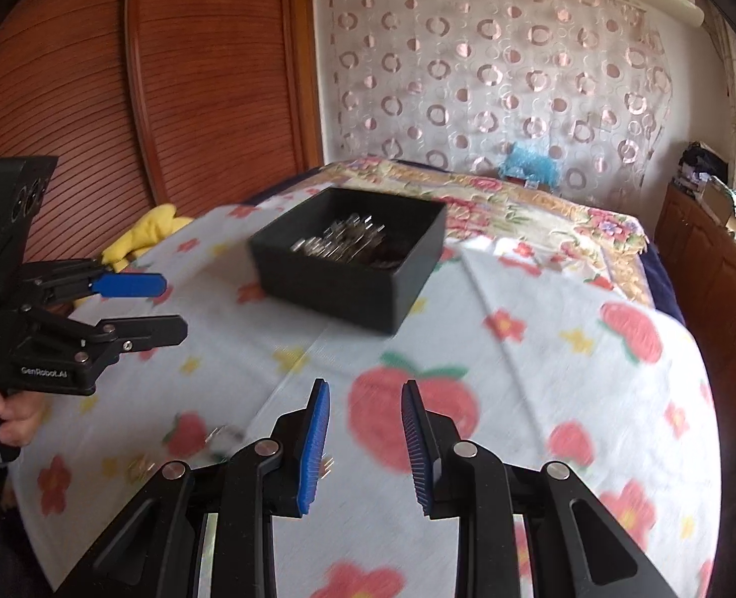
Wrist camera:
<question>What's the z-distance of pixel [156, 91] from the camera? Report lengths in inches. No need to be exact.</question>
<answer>23in</answer>
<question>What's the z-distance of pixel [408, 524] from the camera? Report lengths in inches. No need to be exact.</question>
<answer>5in</answer>
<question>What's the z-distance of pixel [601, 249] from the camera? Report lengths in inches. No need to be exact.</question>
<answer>33in</answer>
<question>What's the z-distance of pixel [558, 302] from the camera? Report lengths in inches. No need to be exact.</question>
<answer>9in</answer>
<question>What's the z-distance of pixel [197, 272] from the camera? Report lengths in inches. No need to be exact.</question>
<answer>12in</answer>
